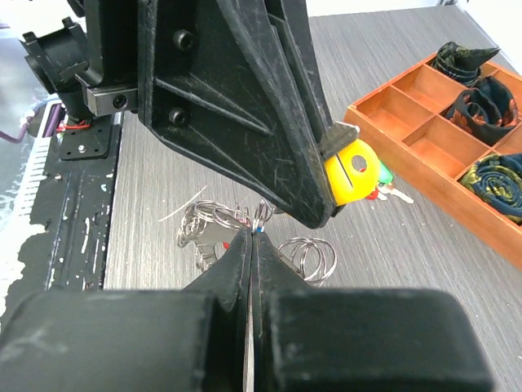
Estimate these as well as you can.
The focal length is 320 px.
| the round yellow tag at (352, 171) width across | 0.02 metres. |
